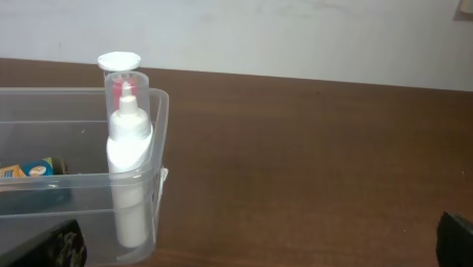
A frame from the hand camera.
- jaw tip to the white bottle near (129, 152) distance: 168 millimeters
- fingertips to the container near (158, 115) along approach axis: 185 millimeters
- side shift to align with the container near (158, 115): Left by 74 millimeters
